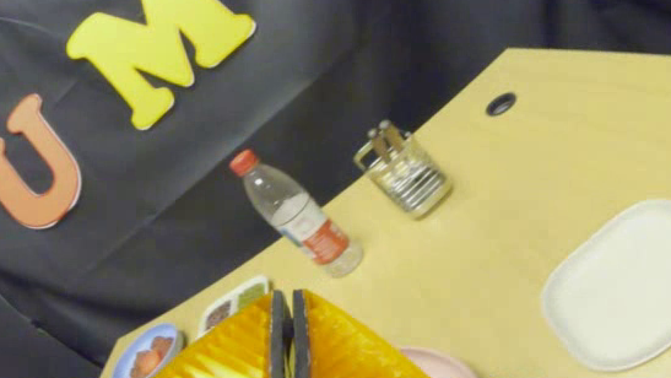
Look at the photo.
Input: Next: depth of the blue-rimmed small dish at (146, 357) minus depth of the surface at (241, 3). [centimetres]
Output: -10.2 centimetres
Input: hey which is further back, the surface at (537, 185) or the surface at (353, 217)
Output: the surface at (353, 217)
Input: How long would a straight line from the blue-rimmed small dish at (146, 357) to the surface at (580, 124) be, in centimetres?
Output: 81.8 centimetres
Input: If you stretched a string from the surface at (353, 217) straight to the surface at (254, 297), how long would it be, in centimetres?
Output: 22.5 centimetres
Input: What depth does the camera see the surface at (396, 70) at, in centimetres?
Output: 82.5 centimetres
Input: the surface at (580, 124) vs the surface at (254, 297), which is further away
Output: the surface at (254, 297)
